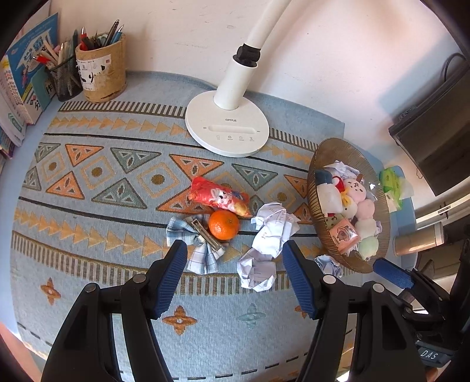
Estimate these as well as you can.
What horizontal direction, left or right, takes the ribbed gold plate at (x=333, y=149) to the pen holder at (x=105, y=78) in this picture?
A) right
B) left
B
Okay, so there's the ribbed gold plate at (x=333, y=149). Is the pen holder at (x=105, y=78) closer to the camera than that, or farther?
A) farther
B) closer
B
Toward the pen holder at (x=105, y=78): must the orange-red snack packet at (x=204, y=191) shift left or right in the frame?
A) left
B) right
A
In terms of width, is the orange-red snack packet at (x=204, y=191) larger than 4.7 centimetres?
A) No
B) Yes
A
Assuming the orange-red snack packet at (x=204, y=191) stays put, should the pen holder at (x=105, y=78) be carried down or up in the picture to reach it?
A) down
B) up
A
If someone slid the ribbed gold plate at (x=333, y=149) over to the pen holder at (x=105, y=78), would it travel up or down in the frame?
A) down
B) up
B
